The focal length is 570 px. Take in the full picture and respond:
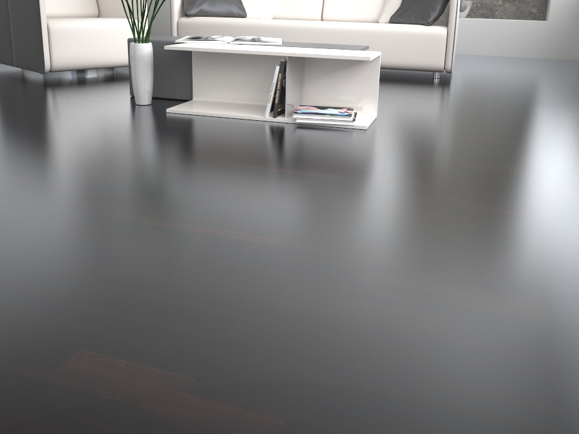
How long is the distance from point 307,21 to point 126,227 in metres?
3.20

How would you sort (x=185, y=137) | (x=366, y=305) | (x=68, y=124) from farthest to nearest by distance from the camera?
(x=68, y=124), (x=185, y=137), (x=366, y=305)

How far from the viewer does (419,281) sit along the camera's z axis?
3.81 ft

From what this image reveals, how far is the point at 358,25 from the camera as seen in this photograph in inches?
160

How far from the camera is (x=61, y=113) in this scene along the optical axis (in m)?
2.62

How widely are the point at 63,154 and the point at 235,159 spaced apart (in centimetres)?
60

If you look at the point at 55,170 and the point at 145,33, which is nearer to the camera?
the point at 55,170

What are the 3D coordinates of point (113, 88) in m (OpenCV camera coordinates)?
(-1.04, -0.76, 3.32)

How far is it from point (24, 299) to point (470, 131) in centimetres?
195

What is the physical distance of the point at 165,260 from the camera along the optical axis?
1.23 meters

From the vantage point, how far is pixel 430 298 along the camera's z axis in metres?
1.10

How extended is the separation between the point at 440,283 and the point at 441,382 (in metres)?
0.31

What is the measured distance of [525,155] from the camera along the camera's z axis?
209 centimetres

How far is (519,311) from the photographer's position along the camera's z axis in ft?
3.48

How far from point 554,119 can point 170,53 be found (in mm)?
1980

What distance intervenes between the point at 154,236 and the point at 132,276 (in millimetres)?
197

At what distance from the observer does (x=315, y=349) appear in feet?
3.09

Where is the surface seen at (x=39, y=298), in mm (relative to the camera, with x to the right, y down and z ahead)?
(-456, 147, 1075)

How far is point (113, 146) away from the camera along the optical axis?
2.09m

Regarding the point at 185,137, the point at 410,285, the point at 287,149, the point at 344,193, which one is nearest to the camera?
the point at 410,285

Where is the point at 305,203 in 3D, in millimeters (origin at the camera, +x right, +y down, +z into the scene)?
(45, -39, 1571)

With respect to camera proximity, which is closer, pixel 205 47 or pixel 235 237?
pixel 235 237

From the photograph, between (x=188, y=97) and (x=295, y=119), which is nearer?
(x=295, y=119)
